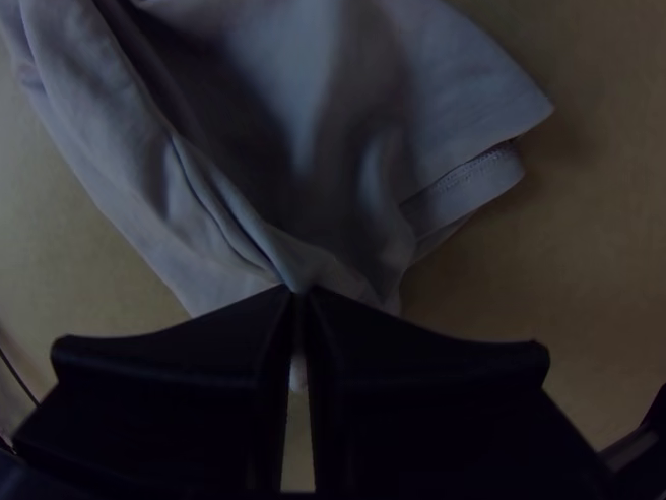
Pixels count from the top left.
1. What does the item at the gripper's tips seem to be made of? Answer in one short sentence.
It seems to be made of soft fabric.
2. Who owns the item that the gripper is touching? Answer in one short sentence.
The photo can't show who owns it.
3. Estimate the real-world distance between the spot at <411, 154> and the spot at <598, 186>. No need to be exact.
4 inches
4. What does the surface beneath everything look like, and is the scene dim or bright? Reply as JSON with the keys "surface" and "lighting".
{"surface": "plain, flat and brownish-tan", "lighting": "dim"}
